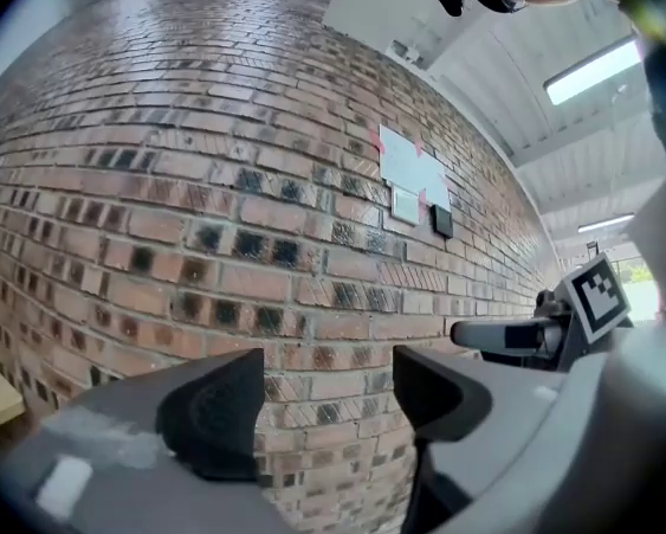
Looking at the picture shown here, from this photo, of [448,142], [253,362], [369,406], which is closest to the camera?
[253,362]

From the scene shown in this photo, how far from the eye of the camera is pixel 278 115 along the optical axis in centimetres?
32.8

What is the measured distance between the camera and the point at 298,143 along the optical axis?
33.9cm

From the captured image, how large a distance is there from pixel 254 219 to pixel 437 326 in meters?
0.502

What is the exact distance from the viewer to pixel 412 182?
461 mm

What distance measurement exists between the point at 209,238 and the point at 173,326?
156mm

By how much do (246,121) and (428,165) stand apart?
55.8 centimetres

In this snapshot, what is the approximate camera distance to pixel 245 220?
28.4 centimetres

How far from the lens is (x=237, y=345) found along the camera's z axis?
258 millimetres

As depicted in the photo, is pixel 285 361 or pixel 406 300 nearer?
pixel 285 361

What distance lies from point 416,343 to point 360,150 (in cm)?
50.2

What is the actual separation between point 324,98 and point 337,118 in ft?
0.279

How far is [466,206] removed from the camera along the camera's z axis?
22.88 inches

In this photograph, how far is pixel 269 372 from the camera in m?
0.271

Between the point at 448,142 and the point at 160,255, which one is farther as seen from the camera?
the point at 448,142

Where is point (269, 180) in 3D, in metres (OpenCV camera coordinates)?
(-0.121, -0.165, 0.307)

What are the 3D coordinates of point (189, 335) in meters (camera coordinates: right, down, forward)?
(-0.227, 0.112, 0.230)

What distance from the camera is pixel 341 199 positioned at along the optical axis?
14.27 inches

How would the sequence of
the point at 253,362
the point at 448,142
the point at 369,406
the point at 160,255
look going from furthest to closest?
1. the point at 448,142
2. the point at 369,406
3. the point at 160,255
4. the point at 253,362

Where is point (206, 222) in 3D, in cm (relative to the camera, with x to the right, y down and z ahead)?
(-21.4, -7.5, 25.8)

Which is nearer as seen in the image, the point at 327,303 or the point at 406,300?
the point at 327,303

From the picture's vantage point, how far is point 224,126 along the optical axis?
0.278 metres

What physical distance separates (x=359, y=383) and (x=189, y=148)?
0.579 metres
